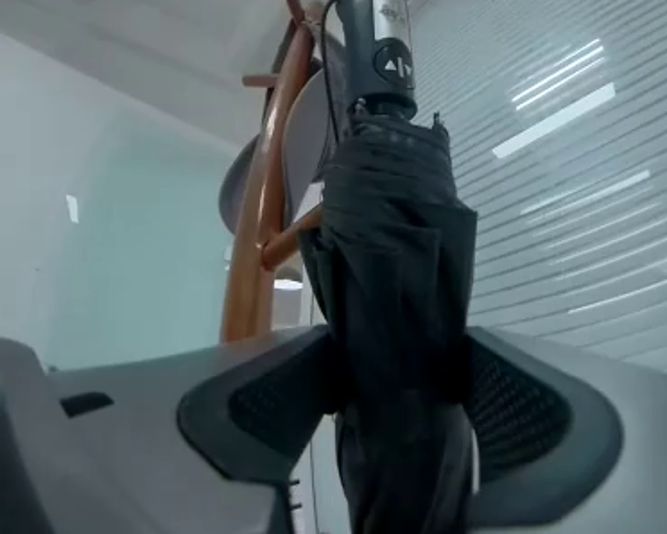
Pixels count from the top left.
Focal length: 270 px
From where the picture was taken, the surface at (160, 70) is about 58 inches away.
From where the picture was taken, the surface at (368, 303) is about 3 inches away.
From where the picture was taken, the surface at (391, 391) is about 3 inches away.
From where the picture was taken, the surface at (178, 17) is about 61 inches away.
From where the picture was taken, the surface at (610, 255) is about 8 inches away.
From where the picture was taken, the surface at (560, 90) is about 10 inches away.
